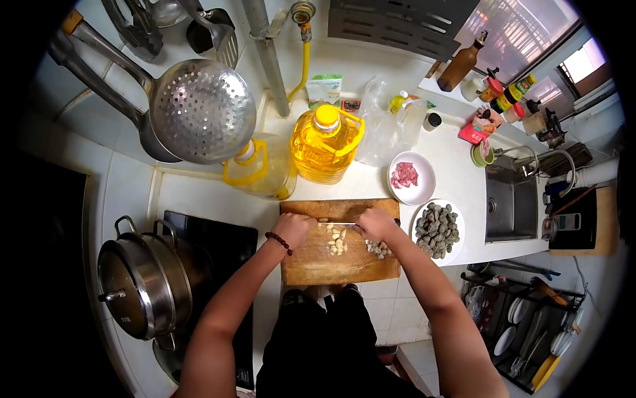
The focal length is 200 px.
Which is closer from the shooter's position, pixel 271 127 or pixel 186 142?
pixel 186 142

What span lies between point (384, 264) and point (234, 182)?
522 millimetres

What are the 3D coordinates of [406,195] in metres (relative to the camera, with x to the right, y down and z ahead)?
(0.269, 0.002, 0.617)

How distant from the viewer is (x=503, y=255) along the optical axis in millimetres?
627

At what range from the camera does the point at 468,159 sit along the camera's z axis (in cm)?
70.2

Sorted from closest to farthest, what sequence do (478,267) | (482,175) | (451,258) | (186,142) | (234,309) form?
(186,142) < (234,309) < (451,258) < (482,175) < (478,267)

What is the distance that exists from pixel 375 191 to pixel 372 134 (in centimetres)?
20.5

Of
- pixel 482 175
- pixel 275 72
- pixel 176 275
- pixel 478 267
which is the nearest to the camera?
pixel 176 275

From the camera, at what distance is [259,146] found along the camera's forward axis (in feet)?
1.223

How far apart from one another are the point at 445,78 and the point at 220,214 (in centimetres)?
91.9

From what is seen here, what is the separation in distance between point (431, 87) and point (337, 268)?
702 mm

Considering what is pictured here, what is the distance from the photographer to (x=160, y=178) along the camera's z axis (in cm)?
65.0

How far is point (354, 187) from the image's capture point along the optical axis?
2.222ft

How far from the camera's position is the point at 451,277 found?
1359 millimetres

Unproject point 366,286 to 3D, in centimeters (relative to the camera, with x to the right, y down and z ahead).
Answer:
(32.2, 68.3, 138.0)

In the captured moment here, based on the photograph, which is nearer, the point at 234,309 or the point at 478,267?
the point at 234,309

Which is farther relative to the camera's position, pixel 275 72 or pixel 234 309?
pixel 275 72

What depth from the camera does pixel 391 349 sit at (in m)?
1.240

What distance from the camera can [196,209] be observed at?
2.110 feet

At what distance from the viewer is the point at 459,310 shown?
25.8cm

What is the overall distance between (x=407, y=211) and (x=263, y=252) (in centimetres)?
48.9

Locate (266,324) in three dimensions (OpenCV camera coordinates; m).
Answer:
(-0.194, 0.446, 0.578)

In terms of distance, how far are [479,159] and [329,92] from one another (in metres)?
0.679
